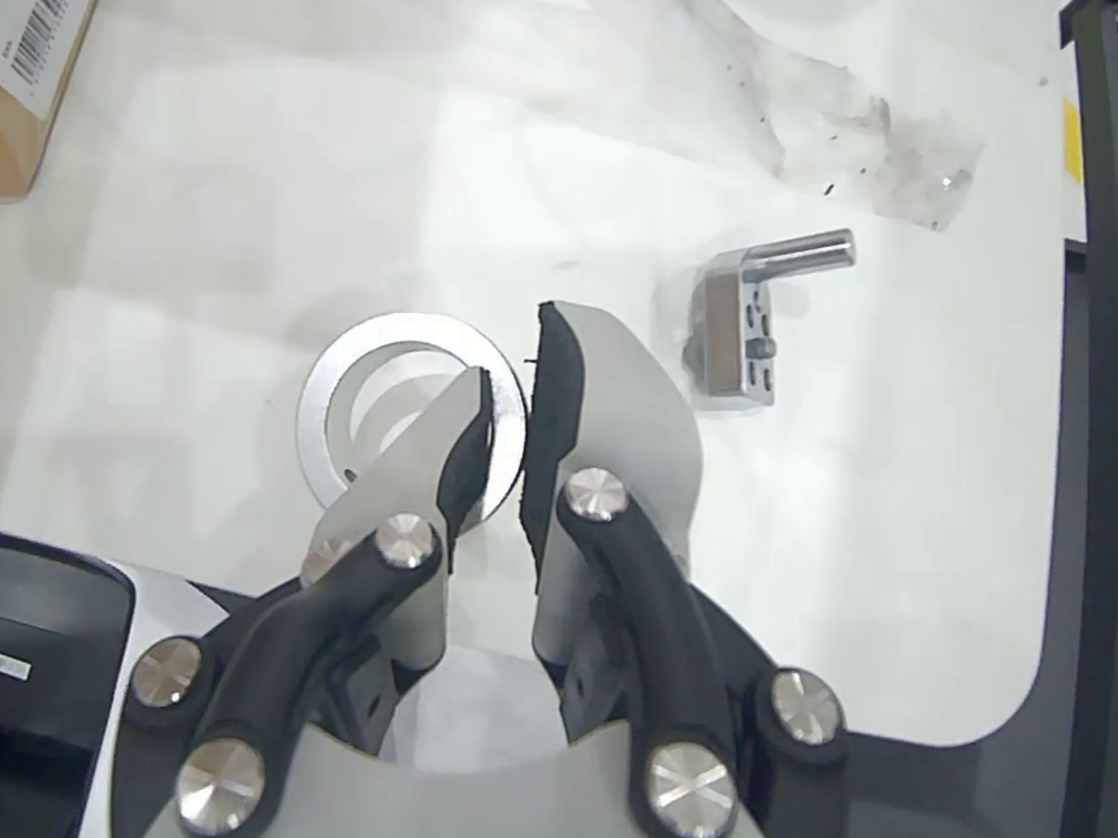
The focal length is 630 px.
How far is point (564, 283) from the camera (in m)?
0.182
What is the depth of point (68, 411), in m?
0.177
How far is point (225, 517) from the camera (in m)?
0.172
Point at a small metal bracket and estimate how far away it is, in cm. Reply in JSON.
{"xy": [750, 318], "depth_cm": 16.2}
